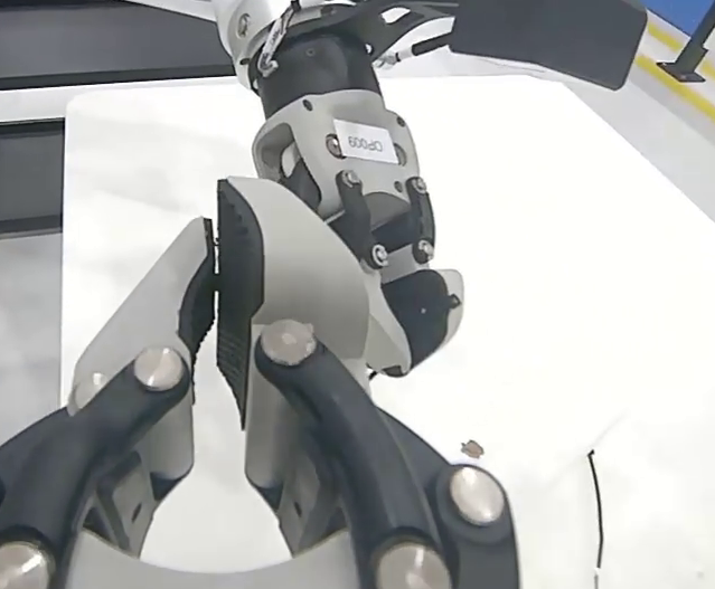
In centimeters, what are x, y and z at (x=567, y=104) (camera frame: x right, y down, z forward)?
(23.2, -20.7, 63.2)

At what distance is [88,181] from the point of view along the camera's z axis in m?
0.395

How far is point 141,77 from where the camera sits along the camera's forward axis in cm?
80.2

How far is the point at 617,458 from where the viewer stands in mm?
391

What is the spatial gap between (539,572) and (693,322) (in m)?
0.250

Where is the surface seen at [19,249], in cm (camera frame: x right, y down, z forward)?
(-61.2, -6.3, 90.4)

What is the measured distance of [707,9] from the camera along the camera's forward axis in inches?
65.96

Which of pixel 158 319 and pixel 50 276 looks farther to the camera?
pixel 50 276

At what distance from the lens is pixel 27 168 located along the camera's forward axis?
3.187 feet

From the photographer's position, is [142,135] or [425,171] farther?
[425,171]

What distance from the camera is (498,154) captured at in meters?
0.549

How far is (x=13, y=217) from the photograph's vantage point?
896 millimetres

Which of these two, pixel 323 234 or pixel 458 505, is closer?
pixel 458 505

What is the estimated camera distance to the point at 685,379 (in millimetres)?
444

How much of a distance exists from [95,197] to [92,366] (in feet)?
1.170

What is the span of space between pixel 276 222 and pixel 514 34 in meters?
0.118

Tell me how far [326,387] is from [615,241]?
0.492m

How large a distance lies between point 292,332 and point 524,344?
1.183 ft

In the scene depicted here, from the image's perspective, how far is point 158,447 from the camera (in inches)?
3.06

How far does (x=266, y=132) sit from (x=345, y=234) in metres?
0.056

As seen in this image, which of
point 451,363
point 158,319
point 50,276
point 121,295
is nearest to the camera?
point 158,319

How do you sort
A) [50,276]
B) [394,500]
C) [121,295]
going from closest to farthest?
[394,500]
[121,295]
[50,276]

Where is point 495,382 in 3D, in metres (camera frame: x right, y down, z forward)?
(0.085, 0.057, 0.399)
